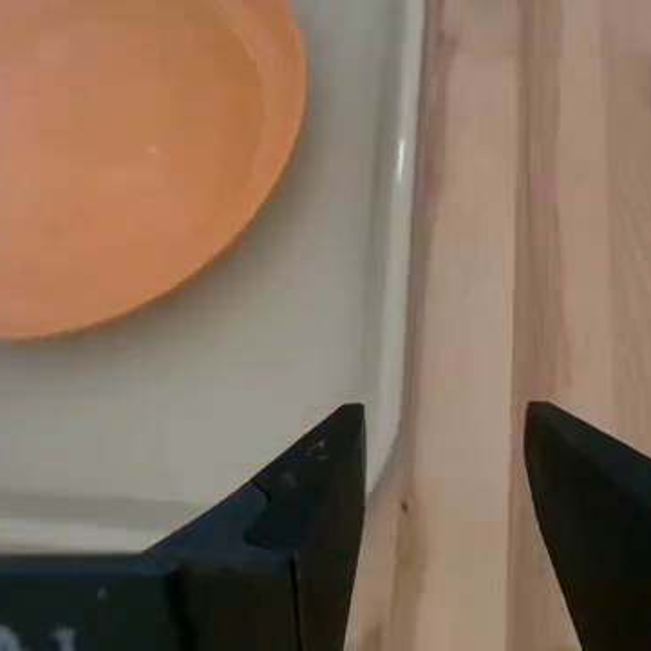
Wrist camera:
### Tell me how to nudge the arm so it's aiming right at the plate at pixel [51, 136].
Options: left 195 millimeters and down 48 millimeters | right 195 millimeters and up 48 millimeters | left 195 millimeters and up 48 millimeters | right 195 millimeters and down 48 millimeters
left 195 millimeters and up 48 millimeters

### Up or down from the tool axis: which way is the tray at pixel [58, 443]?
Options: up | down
down

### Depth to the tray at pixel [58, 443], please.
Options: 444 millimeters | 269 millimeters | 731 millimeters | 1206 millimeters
269 millimeters

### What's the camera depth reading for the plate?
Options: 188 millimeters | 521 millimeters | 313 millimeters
313 millimeters

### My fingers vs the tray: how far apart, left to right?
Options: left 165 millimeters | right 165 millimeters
left 165 millimeters

